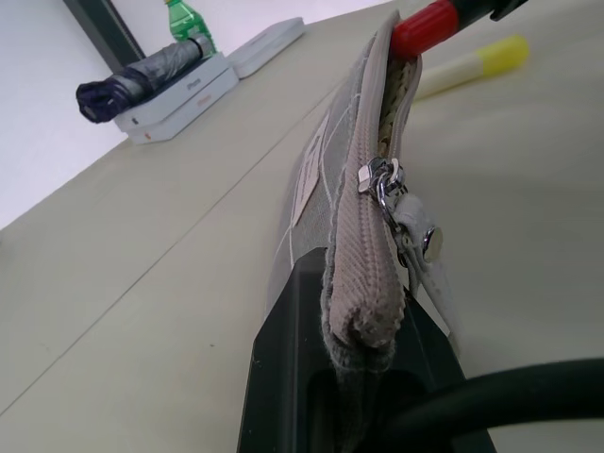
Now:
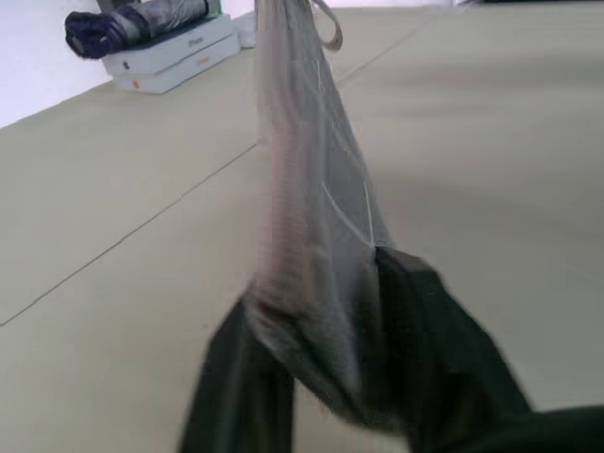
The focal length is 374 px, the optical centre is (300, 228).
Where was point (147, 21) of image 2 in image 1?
[147, 76]
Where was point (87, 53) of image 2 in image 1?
[99, 118]
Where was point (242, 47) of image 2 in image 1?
[239, 78]
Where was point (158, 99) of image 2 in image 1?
[168, 145]
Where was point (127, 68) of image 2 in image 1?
[136, 123]
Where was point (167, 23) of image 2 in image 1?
[166, 73]
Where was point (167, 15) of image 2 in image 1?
[164, 66]
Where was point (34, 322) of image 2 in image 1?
[68, 373]
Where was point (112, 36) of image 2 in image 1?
[118, 97]
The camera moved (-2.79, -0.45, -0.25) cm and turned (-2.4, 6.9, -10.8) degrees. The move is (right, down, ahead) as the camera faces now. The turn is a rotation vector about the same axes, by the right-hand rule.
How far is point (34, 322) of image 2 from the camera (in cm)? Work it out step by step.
Match in image 1: (68, 373)
Lens distortion: small
Without the rotation = (68, 373) rotated by (2.4, -6.9, 10.8) degrees = (-20, 314)
Parallax in x = -20 − 34 = -54 px
Pixels from centre = -20 − 300 = -320 px
Depth = (focal length × move right − pixels from centre × move ahead) ÷ parallax = (374 × (-2.79) − (-320) × (-0.25)) ÷ (-54) = (-1043.46 − 80) ÷ (-54) = -1123.46 ÷ (-54) = 20.8 cm
